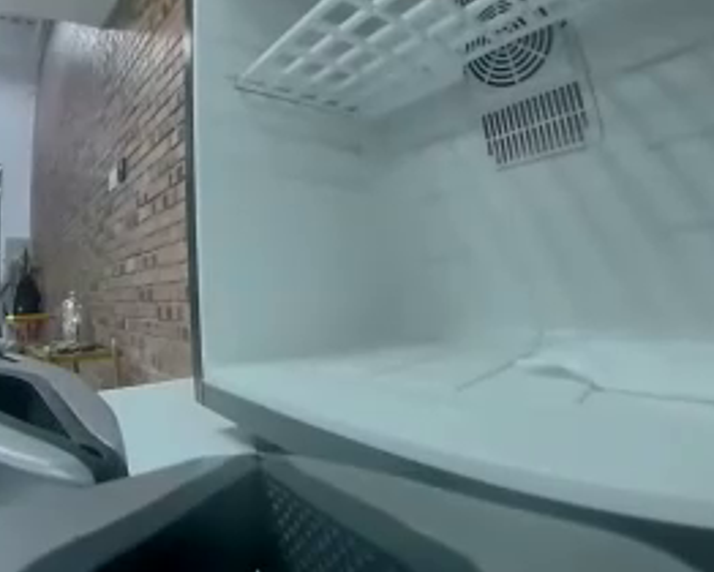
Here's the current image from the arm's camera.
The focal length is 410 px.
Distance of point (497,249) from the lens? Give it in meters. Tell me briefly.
It's about 0.348 metres away.
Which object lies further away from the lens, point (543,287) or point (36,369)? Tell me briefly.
I think point (543,287).
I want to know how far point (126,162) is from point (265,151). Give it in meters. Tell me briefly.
1.409 metres
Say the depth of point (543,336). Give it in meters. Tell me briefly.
Roughly 0.324 metres.
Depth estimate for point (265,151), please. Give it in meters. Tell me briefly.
0.341 metres.
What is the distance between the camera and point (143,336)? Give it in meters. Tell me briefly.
About 1.347 metres from the camera.
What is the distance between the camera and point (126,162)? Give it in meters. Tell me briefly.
1.420 metres, roughly.
